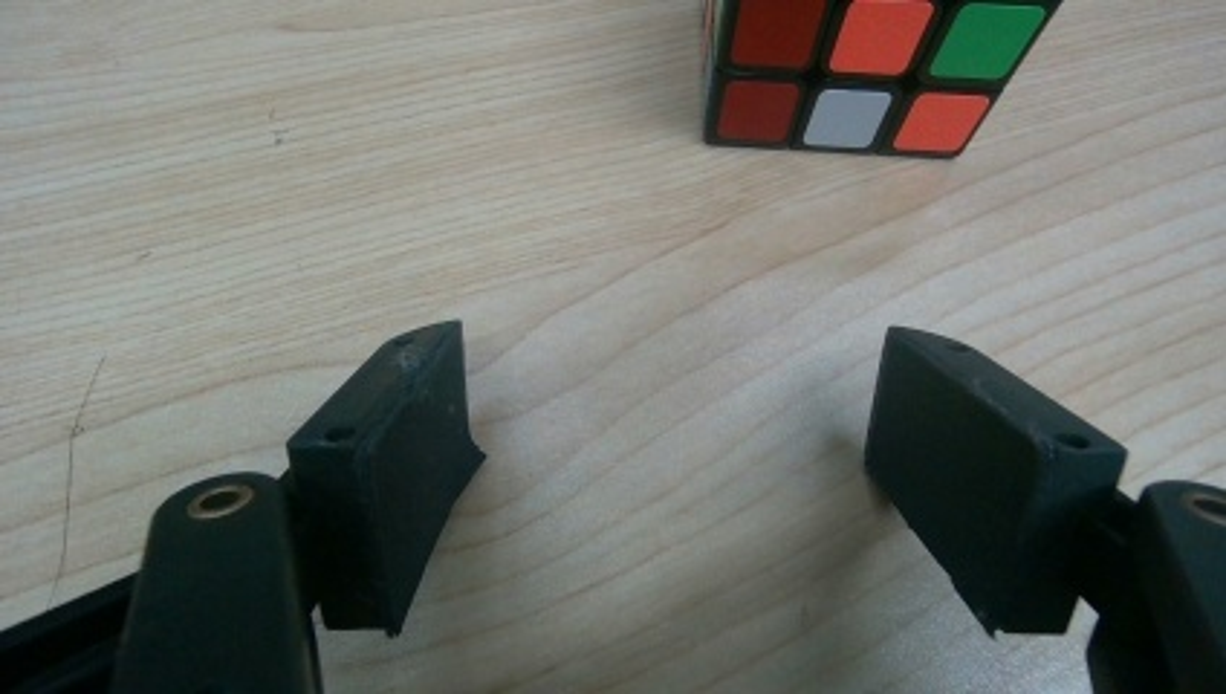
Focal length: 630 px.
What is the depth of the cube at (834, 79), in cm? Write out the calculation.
True span: about 5.6 cm
Edge pixels: (706, 79), (1007, 79)
Apparent span = 1007 - 706 = 301 px
Depth = focal length * true span / apparent span = 630 * 5.6 / 301 = 11.7 cm
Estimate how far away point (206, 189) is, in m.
0.131
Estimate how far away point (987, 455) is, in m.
0.068
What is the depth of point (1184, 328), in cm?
11.6
